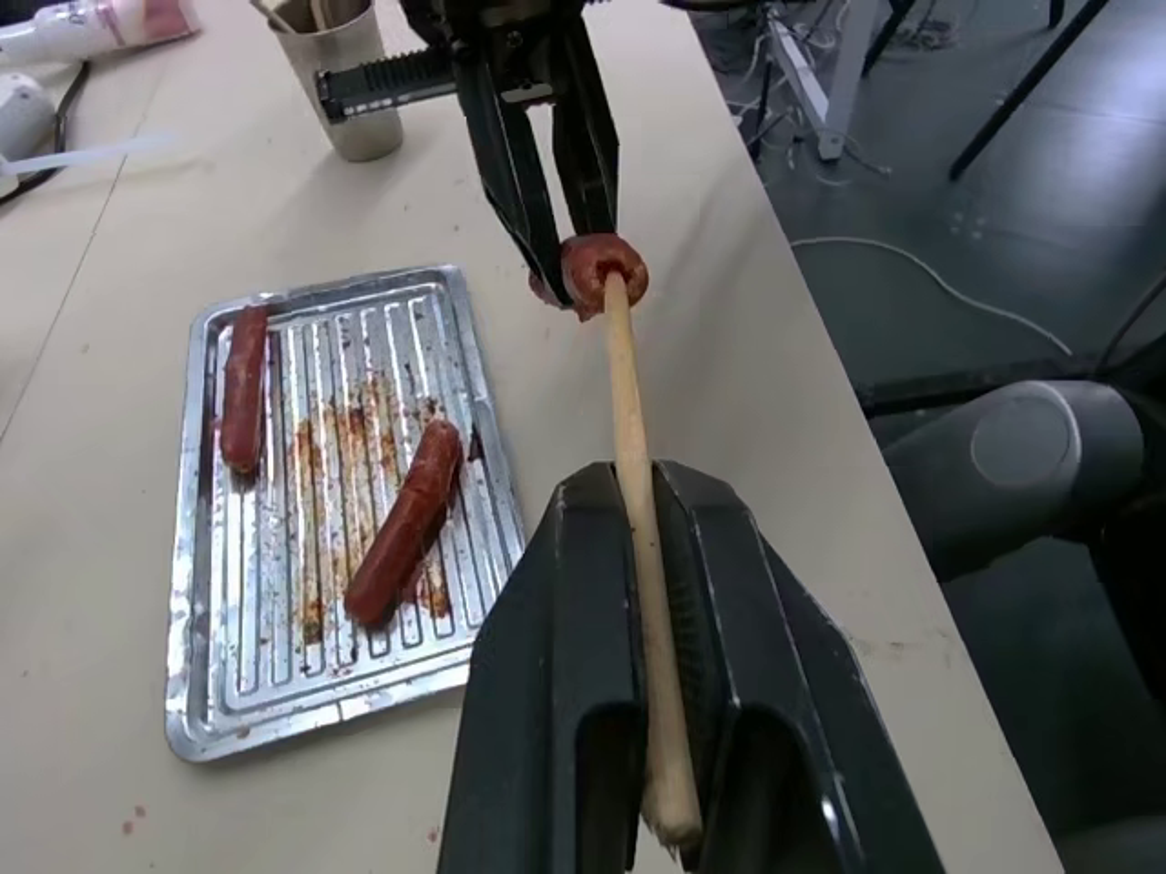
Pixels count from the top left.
**Question:** Planning a pinch grasp: is the metal tray seen at (370, 354) narrower than the 30 cm finger gap?
**Answer:** Yes

**Question:** What is the maximum extent of the sausage seen at (407, 536) (cm)?
**Answer:** 8.6 cm

